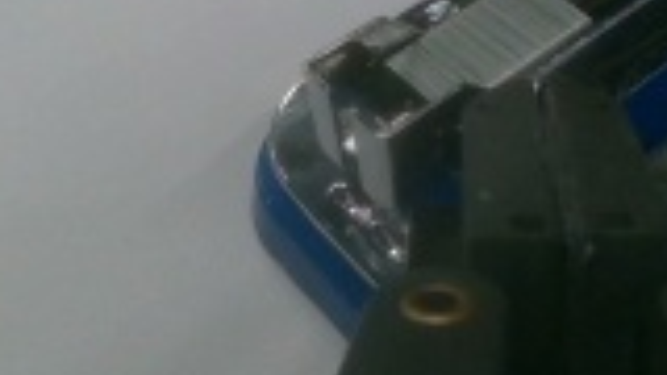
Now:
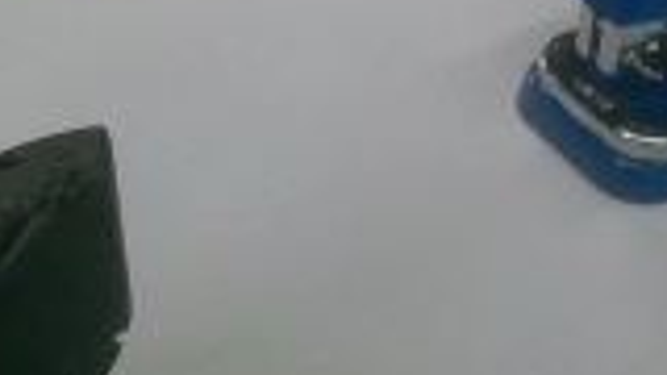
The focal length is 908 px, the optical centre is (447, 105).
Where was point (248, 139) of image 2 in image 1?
out of view
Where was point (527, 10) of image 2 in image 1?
out of view
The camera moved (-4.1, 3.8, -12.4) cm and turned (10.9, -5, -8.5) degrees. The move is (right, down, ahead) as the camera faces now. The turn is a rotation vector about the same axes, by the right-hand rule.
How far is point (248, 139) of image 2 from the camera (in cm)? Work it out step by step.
Same point in image 1: out of view, so can't triangulate
Estimated depth ≈ 24.7 cm
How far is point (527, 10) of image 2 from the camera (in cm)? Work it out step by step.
Same point in image 1: out of view, so can't triangulate
Estimated depth ≈ 29.4 cm
